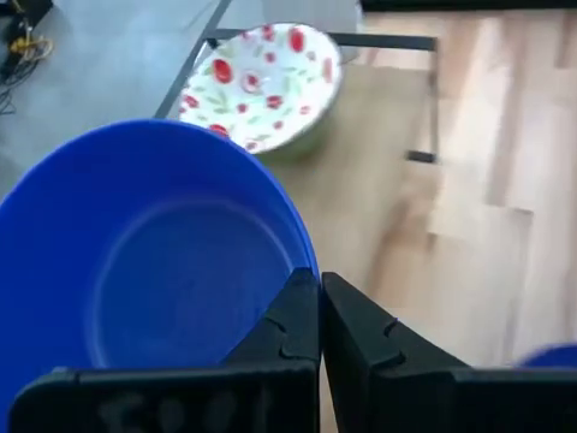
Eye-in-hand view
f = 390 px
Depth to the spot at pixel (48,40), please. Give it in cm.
293.5 centimeters
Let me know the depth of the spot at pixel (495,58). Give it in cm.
48.0 centimeters
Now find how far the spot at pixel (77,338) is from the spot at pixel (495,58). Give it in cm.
53.2 centimeters
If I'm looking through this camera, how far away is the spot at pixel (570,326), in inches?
13.1 inches
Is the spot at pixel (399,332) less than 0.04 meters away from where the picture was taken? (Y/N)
N
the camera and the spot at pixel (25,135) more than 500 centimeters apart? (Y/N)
N
